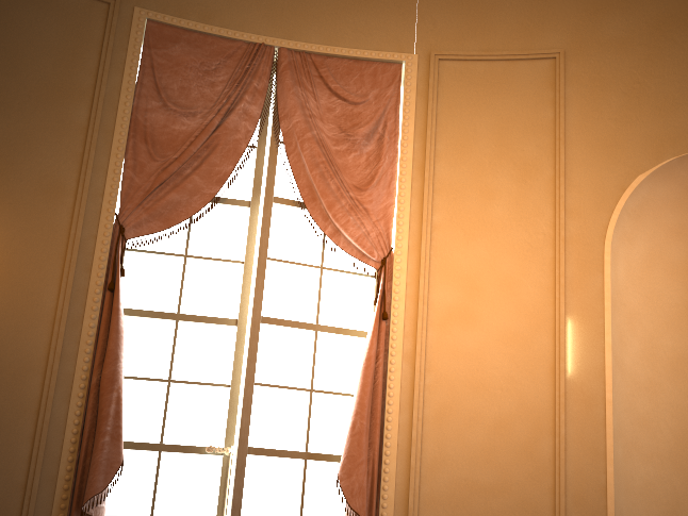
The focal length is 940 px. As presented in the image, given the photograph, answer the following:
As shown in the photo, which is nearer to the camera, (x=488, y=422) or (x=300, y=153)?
(x=488, y=422)

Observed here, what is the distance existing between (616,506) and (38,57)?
3313mm

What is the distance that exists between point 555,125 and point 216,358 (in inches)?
79.9

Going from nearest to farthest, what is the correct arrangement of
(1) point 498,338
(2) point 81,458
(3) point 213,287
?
(2) point 81,458 < (1) point 498,338 < (3) point 213,287

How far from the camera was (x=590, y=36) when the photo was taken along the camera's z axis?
481 centimetres

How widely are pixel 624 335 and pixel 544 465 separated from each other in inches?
29.7

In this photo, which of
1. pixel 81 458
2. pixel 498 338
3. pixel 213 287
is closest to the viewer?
pixel 81 458

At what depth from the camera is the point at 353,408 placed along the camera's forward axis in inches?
170

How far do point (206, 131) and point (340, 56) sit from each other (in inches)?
33.4

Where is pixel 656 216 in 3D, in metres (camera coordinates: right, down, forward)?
(1.57, -0.21, 4.62)

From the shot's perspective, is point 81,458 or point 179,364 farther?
point 179,364

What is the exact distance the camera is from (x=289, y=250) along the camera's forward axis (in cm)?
473

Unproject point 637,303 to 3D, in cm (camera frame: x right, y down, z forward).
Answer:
(144, 22, 452)

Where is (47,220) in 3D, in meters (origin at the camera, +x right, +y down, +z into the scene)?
(-1.30, -0.16, 4.35)

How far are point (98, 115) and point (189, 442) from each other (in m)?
1.57

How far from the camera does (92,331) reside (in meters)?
4.28

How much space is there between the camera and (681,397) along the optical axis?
4.43m

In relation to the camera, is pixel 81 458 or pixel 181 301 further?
pixel 181 301

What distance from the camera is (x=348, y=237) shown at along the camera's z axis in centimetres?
462

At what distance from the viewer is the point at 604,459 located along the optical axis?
161 inches

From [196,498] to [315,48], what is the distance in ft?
7.61

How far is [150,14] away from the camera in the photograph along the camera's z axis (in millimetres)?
4812

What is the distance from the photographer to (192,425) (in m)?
4.48
